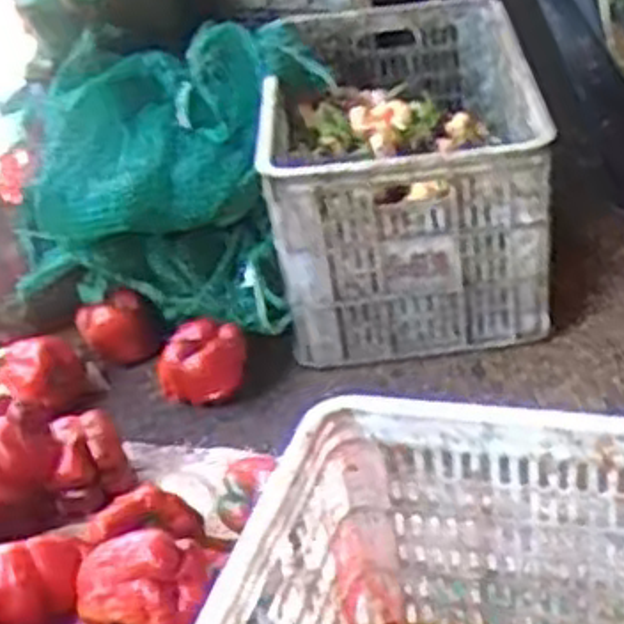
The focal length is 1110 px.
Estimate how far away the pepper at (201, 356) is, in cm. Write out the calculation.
Opposite edges: (155, 363), (247, 363)
Actual size ~ 11.6 cm
Size in pixels = 247 - 155 = 92 px
Distance = focal length * actual size / size in pixels = 1110 * 11.6 / 92 = 140.0 cm
